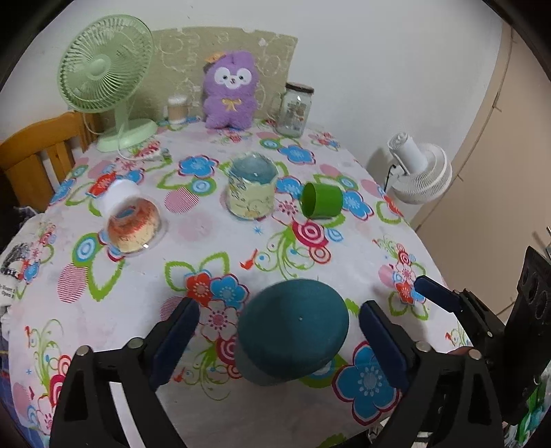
### which is deeper point 415,248 or point 199,348
Point 415,248

### Between point 222,417 and point 276,58, how far is it?
~73.5 cm

### Compute the depth of point 276,58 in camera coordinates.
~43.3 cm

### Where along the depth axis is point 222,417, counting from the camera?
~13.4 cm

### How far is point 207,379 away from point 199,348?
~3.2 cm

### Depth-wise, point 207,379 or point 249,221: which comes first?
Point 207,379

